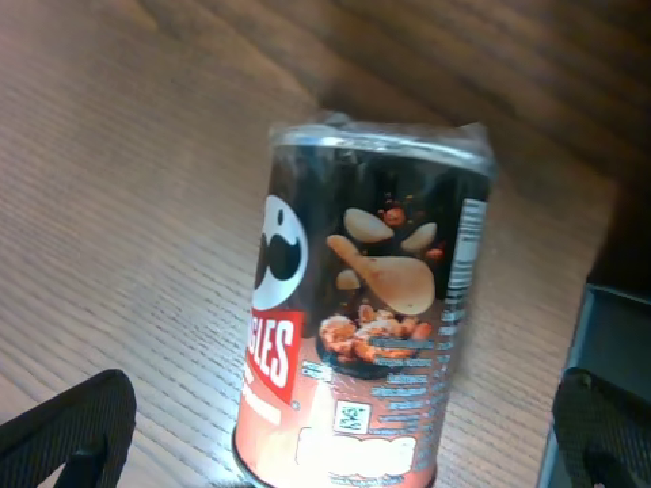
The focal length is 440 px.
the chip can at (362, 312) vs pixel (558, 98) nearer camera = The chip can at (362, 312).
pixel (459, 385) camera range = 175 mm.
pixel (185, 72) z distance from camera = 187 mm.
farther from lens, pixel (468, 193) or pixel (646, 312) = Pixel (646, 312).
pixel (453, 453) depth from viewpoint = 177 mm.
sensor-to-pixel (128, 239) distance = 196 mm.
